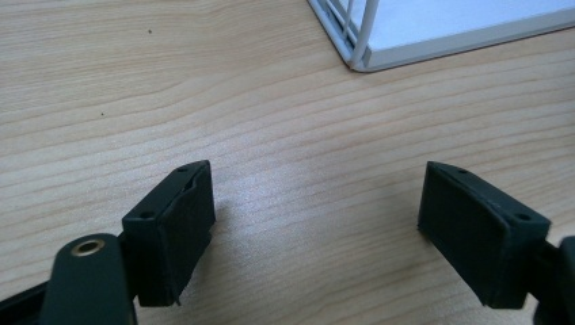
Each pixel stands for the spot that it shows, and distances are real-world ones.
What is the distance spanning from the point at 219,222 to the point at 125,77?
8.9 cm

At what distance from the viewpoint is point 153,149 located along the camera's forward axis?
12.0 cm

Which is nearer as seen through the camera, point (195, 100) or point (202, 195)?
point (202, 195)

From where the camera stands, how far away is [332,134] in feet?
0.41

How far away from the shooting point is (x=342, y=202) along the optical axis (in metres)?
0.11

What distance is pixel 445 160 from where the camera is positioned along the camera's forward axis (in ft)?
0.39

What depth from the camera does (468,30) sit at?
134 mm

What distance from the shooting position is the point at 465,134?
123 mm

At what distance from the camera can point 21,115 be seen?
12.9 cm

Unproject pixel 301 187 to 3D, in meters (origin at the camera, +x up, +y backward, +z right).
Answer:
(-0.009, -0.112, 0.005)

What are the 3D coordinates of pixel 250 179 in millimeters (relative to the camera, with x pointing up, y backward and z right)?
(-6, -113, -14)

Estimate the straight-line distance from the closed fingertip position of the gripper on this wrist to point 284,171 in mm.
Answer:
12

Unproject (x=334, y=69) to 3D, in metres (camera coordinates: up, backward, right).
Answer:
(0.045, -0.142, 0.022)

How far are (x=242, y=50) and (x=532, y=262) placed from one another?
138mm

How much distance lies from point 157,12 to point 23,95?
3.06 inches

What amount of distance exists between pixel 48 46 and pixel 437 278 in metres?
0.20

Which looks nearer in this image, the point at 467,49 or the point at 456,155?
the point at 456,155

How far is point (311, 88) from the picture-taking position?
136 mm

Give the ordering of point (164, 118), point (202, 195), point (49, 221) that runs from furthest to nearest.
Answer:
point (164, 118) → point (49, 221) → point (202, 195)

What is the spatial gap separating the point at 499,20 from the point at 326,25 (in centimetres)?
8.0

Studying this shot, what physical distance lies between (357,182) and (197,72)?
0.09m

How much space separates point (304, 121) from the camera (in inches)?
5.00

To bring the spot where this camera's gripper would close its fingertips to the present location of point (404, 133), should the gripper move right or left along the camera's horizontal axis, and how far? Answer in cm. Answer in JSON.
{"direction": "right", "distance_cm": 4.0}

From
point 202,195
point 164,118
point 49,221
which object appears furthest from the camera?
point 164,118

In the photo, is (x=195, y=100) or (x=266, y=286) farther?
(x=195, y=100)

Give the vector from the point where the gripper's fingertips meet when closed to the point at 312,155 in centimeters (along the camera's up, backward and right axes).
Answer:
(1.1, -0.5, 0.0)

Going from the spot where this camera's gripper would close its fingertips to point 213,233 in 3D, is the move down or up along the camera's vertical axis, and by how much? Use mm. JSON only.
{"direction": "down", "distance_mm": 18}
